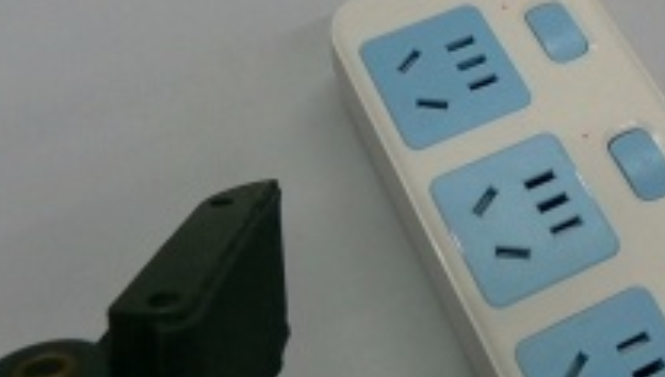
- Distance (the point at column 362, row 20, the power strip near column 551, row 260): 0.079 m
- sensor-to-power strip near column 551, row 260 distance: 0.151 m
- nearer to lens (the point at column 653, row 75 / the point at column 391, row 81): the point at column 391, row 81
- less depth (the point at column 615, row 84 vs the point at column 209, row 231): the point at column 209, row 231
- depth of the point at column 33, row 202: 0.203 m
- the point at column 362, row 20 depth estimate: 0.183 m
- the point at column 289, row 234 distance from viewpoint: 0.192 m
